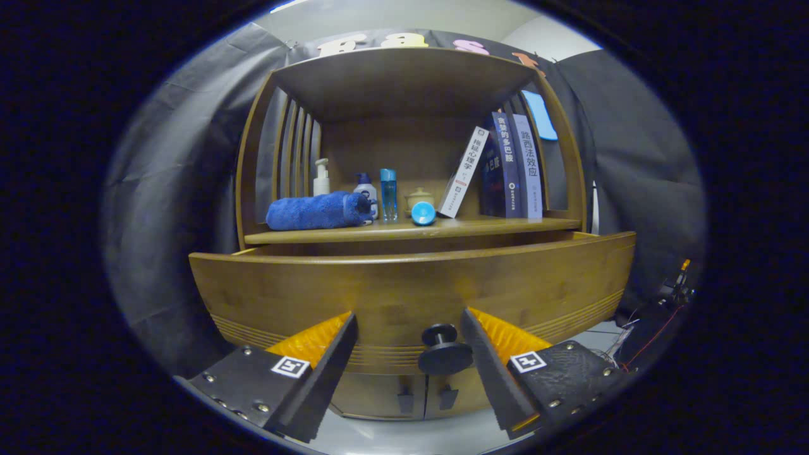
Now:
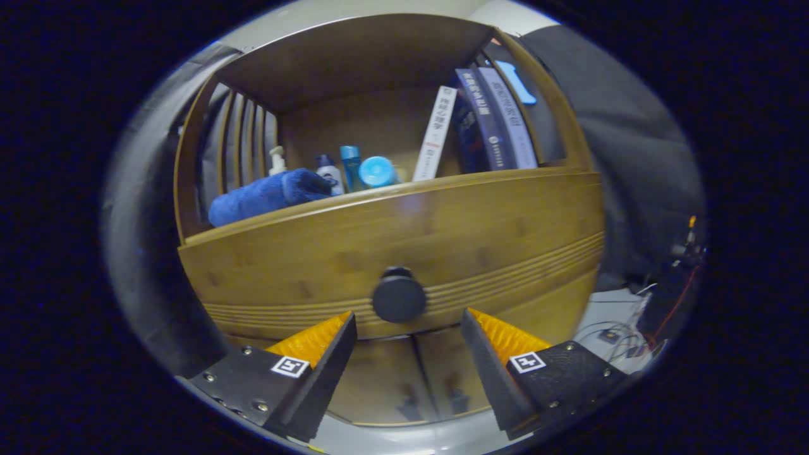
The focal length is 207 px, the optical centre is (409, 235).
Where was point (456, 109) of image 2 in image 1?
[485, 150]
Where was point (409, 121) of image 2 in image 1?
[442, 151]
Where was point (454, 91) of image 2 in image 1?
[486, 133]
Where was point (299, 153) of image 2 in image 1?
[339, 166]
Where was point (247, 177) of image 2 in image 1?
[295, 181]
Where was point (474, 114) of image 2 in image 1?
[500, 159]
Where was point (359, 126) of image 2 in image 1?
[398, 149]
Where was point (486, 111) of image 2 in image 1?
[511, 158]
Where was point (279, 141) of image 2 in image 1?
[322, 149]
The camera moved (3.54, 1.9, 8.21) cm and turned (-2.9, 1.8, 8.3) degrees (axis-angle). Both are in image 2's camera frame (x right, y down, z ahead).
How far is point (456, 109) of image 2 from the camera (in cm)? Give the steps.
Same point in image 1: (485, 150)
Lens distortion: too large to triangulate
Estimated depth: about 34.7 cm
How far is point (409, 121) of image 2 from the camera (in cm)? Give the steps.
Same point in image 1: (442, 151)
Lens distortion: too large to triangulate
Estimated depth: about 47.5 cm
